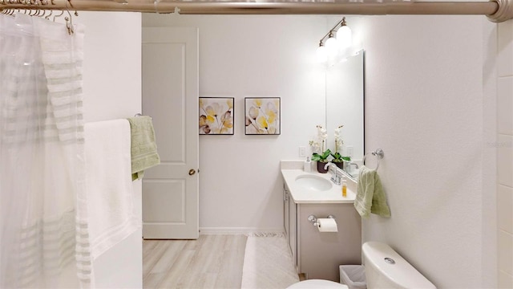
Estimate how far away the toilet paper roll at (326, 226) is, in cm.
196.4
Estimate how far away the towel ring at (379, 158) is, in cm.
187.9
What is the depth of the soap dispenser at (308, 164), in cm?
318.8
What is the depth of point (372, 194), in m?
1.795
